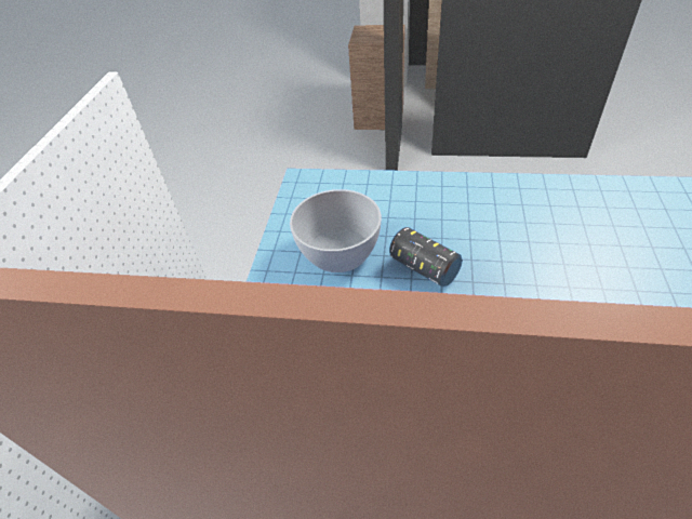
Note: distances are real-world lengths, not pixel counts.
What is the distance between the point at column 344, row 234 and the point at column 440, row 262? 231 millimeters
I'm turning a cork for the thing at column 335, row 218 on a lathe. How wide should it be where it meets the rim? 163 millimeters
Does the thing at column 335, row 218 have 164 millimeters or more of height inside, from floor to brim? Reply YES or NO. NO
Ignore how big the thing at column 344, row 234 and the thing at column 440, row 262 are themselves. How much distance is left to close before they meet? 26 millimeters
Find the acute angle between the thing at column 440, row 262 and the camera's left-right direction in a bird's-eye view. 43°
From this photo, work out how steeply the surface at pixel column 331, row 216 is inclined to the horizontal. 68°
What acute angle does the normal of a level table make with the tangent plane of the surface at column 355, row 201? 8°
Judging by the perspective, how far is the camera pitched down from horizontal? 46°
